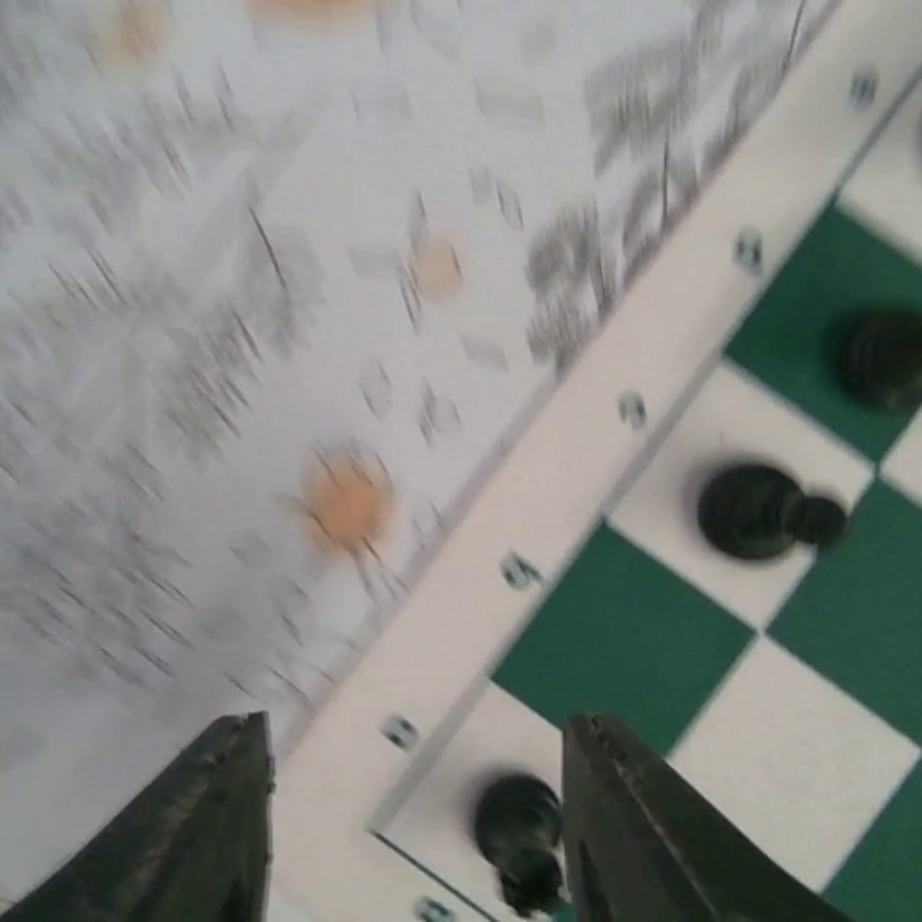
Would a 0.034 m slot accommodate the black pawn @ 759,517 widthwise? Yes.
